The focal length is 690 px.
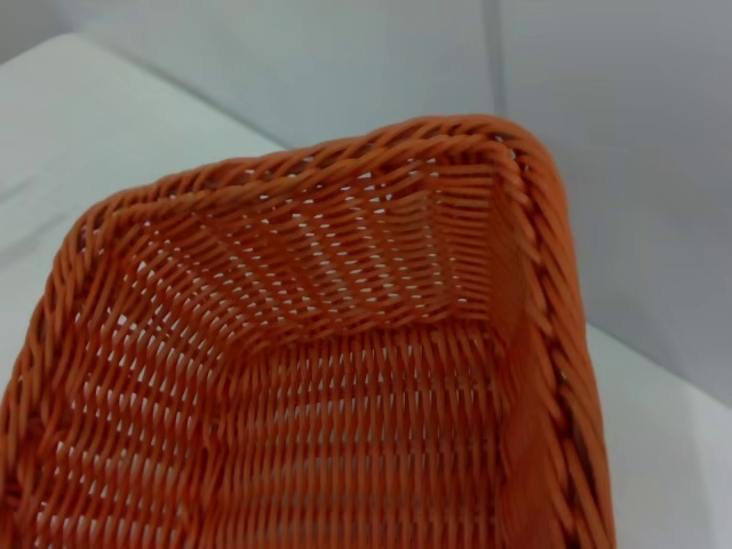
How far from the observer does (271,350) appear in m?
0.41

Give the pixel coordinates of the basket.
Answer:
[342,378]
